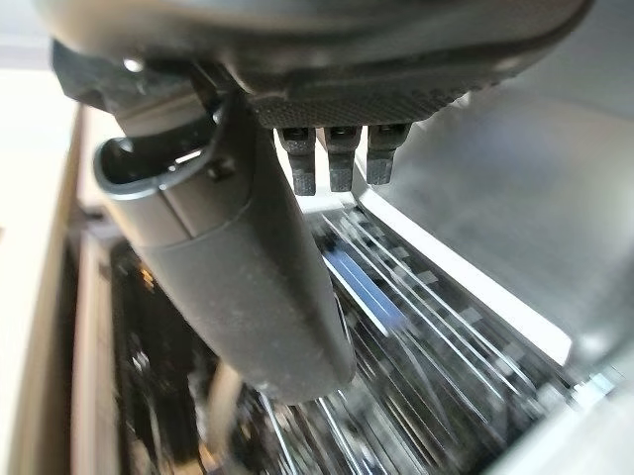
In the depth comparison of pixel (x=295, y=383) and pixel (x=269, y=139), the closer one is pixel (x=269, y=139).
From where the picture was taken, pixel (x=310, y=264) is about 7.8 cm away.
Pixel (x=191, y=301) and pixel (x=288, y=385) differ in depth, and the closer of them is pixel (x=191, y=301).
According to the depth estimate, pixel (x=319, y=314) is 8.3 cm from the camera.
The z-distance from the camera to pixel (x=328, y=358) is 9.3 cm.
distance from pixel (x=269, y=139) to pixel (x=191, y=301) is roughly 4.0 cm
